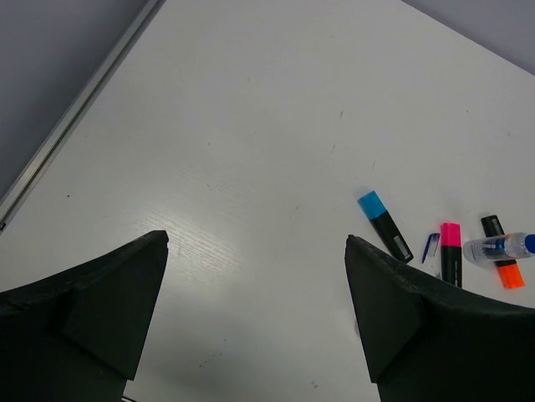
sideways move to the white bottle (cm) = right: 30
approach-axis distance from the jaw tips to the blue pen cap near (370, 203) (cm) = 20
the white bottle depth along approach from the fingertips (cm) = 13
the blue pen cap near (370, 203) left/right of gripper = right
